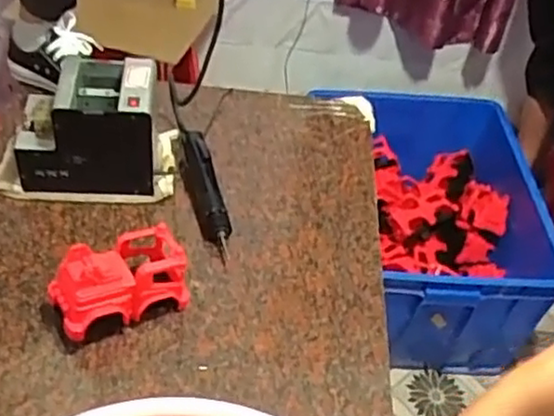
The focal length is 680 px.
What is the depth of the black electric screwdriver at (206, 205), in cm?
95.6
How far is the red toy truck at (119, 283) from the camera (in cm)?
78.8
